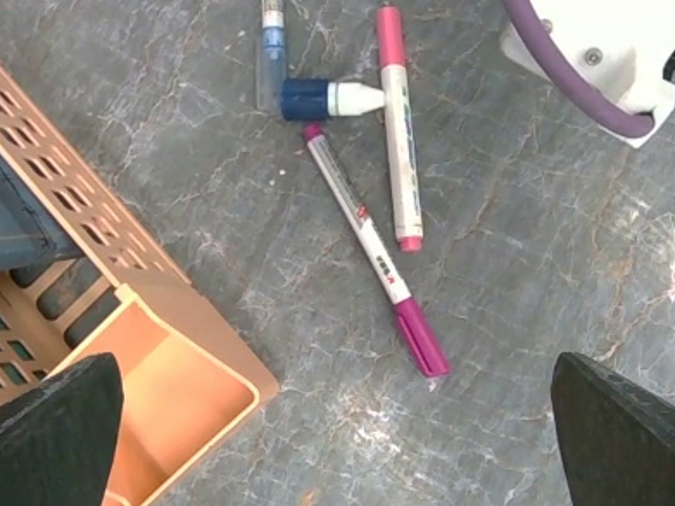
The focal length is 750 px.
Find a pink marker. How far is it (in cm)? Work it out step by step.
Pixel: (391, 31)
Endpoints: (386, 7), (411, 251)
Span in the image = sqrt((411 - 386)^2 + (251 - 7)^2) = 245 px
Real span: about 12.3 cm
Depth = focal length * real span / span in the image = 750 * 12.3 / 245 = 37.7 cm
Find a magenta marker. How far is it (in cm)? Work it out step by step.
Pixel: (416, 332)
Endpoints: (307, 125), (439, 375)
Span in the image = sqrt((439 - 307)^2 + (375 - 125)^2) = 283 px
Real span: about 14.1 cm
Depth = focal length * real span / span in the image = 750 * 14.1 / 283 = 37.4 cm
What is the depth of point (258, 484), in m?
0.382
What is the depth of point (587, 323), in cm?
36.2
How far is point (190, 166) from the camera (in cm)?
39.4
